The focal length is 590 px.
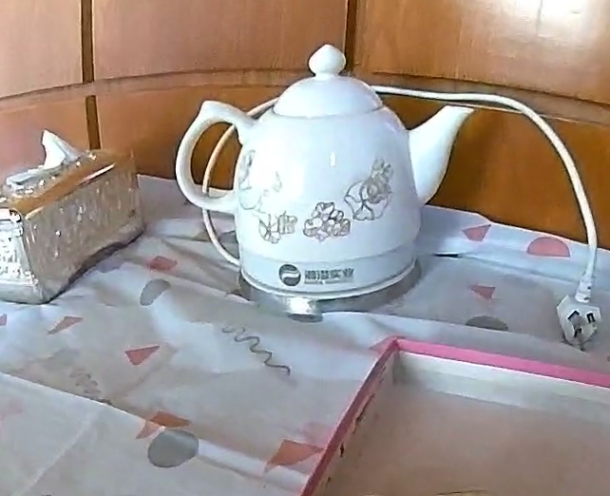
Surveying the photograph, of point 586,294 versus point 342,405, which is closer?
point 342,405

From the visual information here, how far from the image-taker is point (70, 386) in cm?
38.2

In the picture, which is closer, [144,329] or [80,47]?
[144,329]

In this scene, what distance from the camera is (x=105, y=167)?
57.5 centimetres

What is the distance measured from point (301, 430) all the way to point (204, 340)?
0.12 meters

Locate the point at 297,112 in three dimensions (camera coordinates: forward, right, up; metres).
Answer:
(0.430, -0.009, 0.102)

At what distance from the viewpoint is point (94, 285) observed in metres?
0.53

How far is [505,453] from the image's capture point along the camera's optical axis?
0.921 ft

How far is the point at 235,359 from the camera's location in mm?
382

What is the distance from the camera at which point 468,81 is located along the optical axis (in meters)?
0.52

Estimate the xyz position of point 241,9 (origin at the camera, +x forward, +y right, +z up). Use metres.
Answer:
(0.602, -0.079, 0.264)

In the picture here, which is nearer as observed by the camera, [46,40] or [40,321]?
[40,321]

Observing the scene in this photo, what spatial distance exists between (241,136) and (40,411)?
25.1 centimetres

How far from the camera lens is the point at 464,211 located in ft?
1.82

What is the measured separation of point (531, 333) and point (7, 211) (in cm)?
46.3

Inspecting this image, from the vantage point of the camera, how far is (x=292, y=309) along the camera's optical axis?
45.3cm

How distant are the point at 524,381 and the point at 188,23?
1.774 feet

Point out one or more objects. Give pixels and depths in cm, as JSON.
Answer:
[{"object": "shallow pink-edged cardboard tray", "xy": [342, 433], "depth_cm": 27.1}, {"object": "silver patterned tissue box", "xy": [49, 223], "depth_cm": 51.2}]
